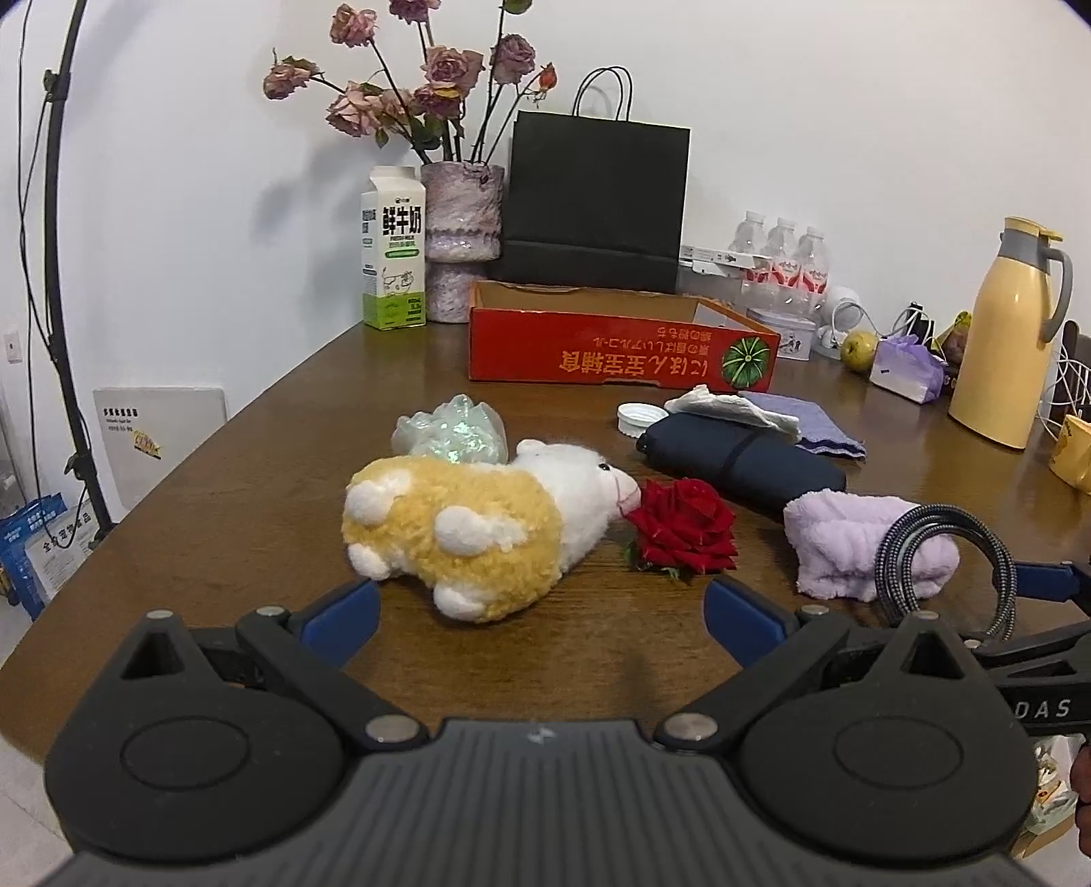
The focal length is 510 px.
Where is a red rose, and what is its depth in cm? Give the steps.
Position in the image: (683, 522)
Endpoints: (679, 480), (683, 568)
Apparent size = sqrt((683 - 679)**2 + (568 - 480)**2) = 88 px
Actual size ~ 4.2 cm
Depth = focal length * actual size / apparent size = 510 * 4.2 / 88 = 24.3 cm
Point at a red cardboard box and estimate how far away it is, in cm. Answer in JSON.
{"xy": [528, 333], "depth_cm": 46.0}
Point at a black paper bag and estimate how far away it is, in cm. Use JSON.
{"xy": [596, 192], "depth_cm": 64.1}
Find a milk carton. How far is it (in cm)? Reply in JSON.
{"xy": [392, 205], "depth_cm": 59.4}
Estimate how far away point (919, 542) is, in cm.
20.6
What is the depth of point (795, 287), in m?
0.75
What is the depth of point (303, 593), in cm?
20.5
